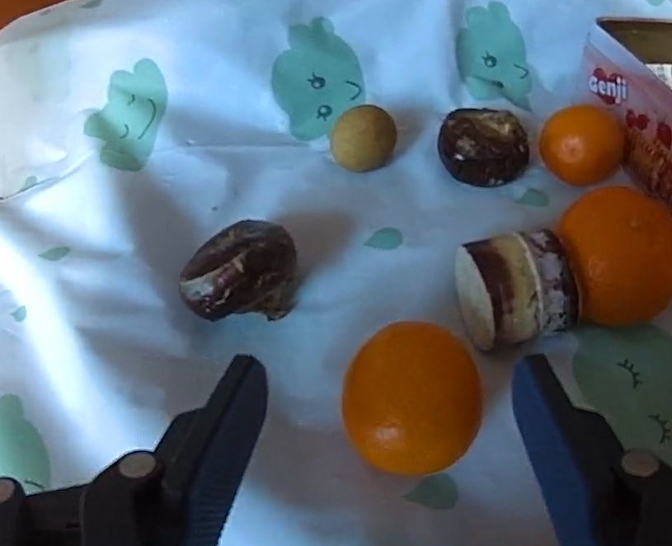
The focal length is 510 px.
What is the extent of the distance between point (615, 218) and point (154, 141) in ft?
0.627

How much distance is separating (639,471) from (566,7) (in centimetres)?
25.1

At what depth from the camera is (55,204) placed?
0.652 feet

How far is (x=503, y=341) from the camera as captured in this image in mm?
137

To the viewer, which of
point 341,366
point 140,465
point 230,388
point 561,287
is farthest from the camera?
point 341,366

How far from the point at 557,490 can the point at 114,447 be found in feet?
0.392

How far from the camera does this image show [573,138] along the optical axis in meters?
0.178

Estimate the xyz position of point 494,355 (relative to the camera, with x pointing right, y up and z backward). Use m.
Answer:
(0.048, -0.026, -0.149)

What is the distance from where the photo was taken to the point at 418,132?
22.1 cm

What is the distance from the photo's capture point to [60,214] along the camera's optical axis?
0.194m

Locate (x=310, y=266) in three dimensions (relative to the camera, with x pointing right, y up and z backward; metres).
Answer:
(-0.009, 0.002, -0.178)

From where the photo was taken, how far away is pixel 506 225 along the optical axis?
0.595 feet

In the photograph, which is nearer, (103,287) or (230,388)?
(230,388)

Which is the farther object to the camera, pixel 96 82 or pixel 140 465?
pixel 96 82

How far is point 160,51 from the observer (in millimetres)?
219

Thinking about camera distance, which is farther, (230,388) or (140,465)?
(230,388)

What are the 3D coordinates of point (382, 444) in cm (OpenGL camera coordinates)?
(1.0, -4.0, -11.4)

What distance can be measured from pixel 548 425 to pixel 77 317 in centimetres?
14.8

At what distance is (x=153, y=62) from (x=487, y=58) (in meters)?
0.170

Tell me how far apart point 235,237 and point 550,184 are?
12.9 centimetres

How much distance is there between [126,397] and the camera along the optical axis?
0.141 metres

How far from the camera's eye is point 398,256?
0.577ft

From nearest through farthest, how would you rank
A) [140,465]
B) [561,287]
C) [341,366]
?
[140,465], [561,287], [341,366]
